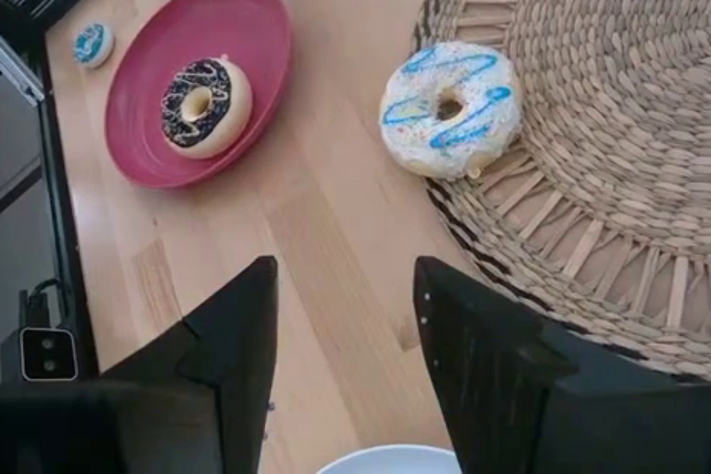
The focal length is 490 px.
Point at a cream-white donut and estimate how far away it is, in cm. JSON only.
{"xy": [449, 108], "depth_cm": 29.5}
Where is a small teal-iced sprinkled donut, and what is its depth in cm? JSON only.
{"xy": [94, 39], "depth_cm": 53.4}
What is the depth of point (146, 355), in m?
0.062
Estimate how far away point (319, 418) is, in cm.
29.7
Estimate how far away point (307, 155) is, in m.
0.365
